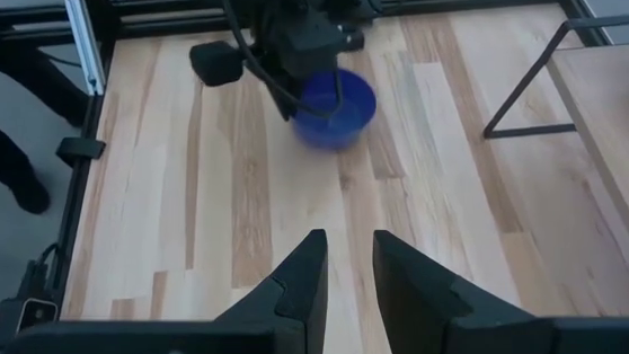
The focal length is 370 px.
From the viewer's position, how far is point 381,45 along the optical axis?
559mm

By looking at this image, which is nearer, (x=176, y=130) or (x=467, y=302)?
(x=467, y=302)

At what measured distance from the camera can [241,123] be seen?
497 millimetres

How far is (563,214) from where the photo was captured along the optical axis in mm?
430

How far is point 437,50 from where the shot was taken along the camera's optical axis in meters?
0.55

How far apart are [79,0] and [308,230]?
43.5 centimetres

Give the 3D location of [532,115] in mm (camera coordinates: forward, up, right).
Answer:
(495, 84, 297)

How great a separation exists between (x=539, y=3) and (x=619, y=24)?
310 mm

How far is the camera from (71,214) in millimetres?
439

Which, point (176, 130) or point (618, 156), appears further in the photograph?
point (176, 130)

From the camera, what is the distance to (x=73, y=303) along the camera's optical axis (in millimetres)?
392

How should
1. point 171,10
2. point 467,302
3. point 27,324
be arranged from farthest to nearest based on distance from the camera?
1. point 171,10
2. point 27,324
3. point 467,302

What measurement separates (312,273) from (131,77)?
1.836 ft

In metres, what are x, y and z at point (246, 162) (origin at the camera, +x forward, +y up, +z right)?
(0.469, 0.018, -0.087)

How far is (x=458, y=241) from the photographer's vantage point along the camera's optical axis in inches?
16.40

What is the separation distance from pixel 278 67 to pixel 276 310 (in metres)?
0.35

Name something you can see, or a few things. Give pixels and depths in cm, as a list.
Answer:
- bowl (336,108): 47.5 cm

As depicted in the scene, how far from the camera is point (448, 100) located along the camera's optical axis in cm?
50.9
